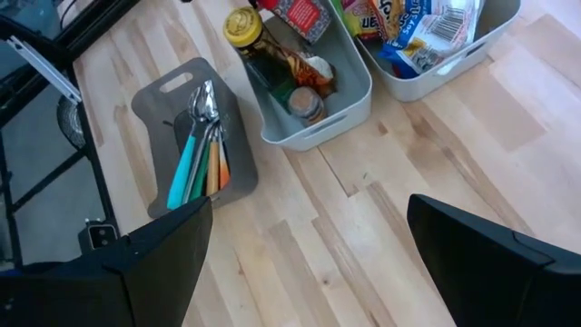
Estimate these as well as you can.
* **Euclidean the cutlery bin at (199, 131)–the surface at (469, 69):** 37.3cm
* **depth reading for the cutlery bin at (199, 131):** 44.9cm
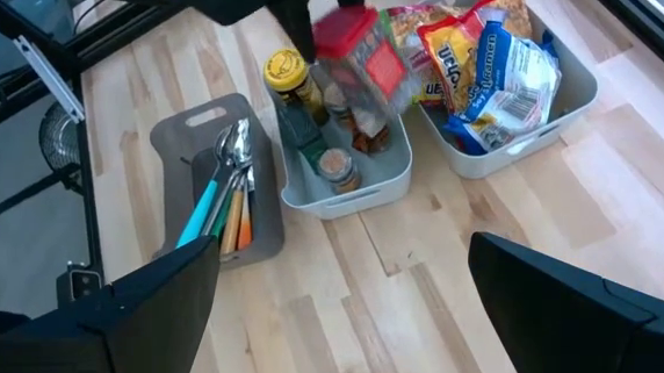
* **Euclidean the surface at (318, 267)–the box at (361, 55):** 24.9cm
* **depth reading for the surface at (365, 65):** 29.4cm
